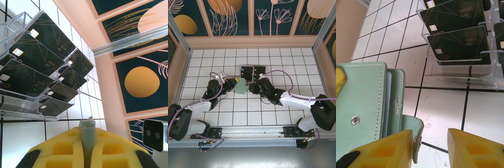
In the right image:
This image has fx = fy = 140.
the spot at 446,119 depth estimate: 0.226 meters.
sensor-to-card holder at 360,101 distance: 0.123 meters.
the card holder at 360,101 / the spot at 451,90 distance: 0.154 meters.
